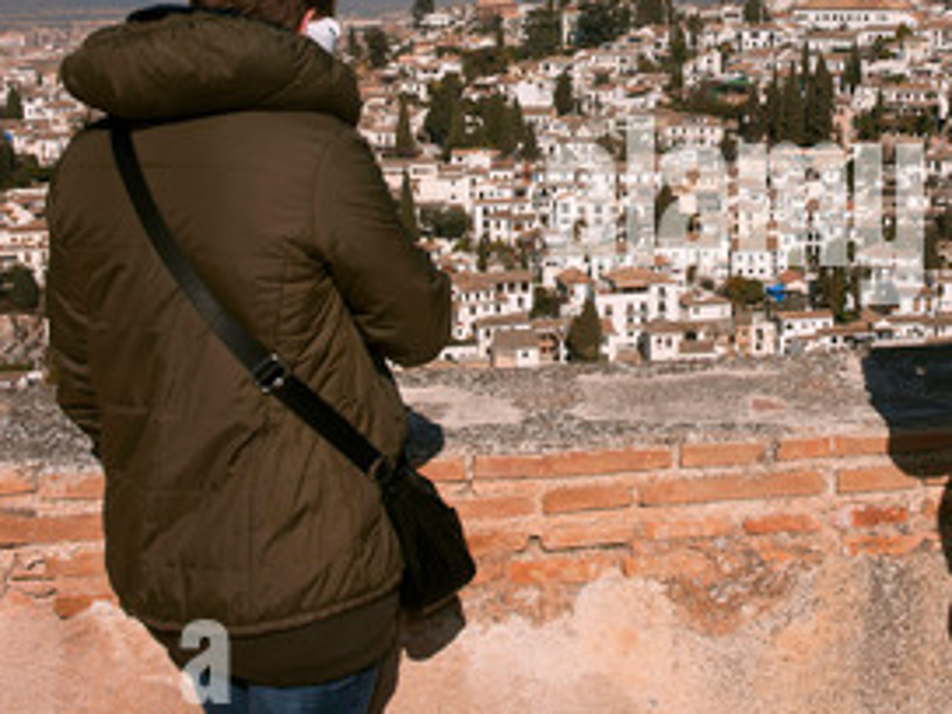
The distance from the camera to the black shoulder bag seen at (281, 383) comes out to 7.4 ft.
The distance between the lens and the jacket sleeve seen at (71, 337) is 7.7 ft.
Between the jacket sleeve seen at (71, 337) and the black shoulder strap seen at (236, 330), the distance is 0.8 ft.
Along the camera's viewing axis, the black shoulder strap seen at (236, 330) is 7.3 ft out.
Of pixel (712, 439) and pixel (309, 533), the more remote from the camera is pixel (712, 439).
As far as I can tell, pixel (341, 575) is 7.5 ft from the camera.
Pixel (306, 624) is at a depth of 7.5 ft.
